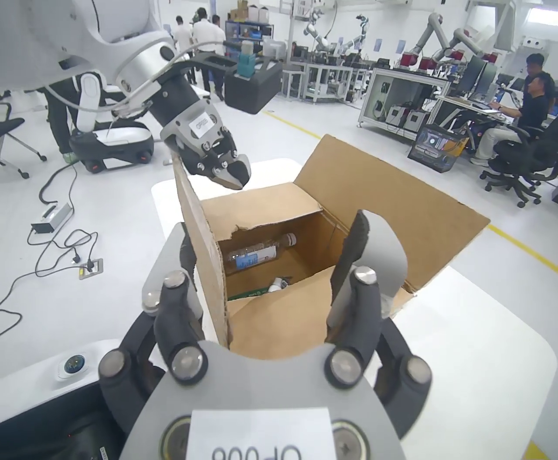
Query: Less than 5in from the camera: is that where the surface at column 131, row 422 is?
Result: yes
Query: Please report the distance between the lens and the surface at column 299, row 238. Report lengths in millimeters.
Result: 482mm
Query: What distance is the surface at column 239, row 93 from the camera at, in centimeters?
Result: 18.6cm
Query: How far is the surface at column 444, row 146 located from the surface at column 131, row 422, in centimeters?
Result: 307.9cm
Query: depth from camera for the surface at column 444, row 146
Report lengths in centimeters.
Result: 221.0cm
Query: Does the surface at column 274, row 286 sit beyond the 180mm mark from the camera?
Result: yes
